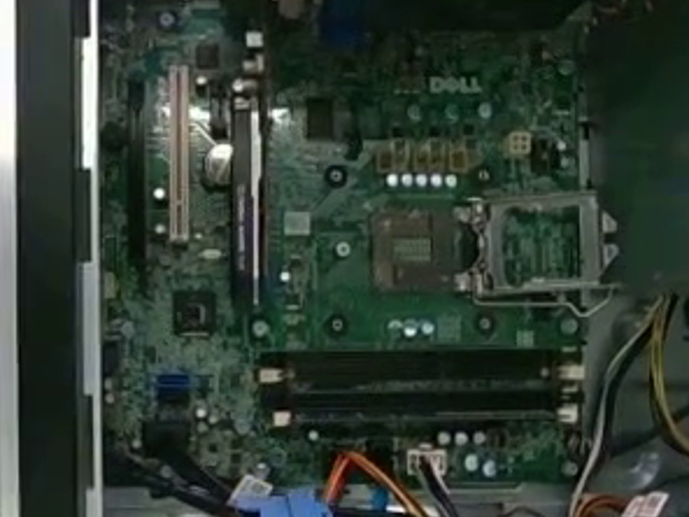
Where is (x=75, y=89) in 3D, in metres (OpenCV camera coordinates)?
(-0.091, -0.057, 0.312)

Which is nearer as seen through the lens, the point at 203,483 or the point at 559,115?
the point at 203,483

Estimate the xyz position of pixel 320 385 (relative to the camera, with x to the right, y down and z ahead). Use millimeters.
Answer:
(-12, 63, 457)

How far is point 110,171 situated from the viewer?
1.525 feet

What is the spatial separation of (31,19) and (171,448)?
18.9 cm

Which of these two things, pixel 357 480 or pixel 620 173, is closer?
pixel 357 480

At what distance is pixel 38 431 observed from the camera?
294 mm

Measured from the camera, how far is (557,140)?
1.597 ft

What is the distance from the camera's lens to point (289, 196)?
476mm

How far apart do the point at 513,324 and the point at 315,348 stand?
102 millimetres

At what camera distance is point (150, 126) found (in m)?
0.47

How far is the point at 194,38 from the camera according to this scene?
478mm

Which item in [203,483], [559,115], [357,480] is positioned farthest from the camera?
[559,115]

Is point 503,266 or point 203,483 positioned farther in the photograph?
point 503,266

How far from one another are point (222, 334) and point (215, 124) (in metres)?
0.10

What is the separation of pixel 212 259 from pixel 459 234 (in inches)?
4.97

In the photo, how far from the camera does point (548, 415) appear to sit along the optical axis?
47.4 centimetres

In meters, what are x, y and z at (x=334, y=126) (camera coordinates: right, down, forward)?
(-0.006, -0.066, 0.482)

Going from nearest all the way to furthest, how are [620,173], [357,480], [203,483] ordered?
[203,483]
[357,480]
[620,173]

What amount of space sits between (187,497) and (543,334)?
7.97 inches

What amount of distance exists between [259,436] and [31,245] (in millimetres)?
192

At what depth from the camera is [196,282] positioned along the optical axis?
1.523 feet

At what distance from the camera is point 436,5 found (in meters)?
0.41
